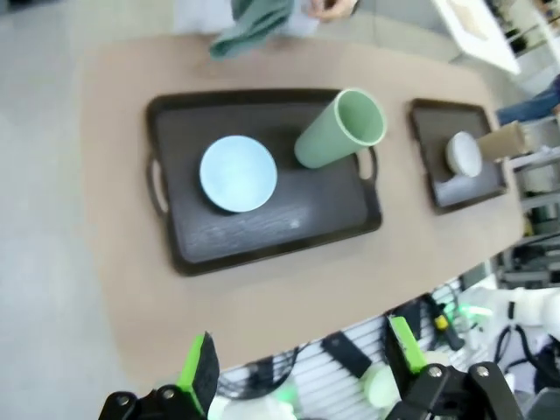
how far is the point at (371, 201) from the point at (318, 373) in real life About 43.3 cm.
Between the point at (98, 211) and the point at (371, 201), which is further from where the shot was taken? The point at (371, 201).
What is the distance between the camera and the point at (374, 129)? About 45.3 cm.
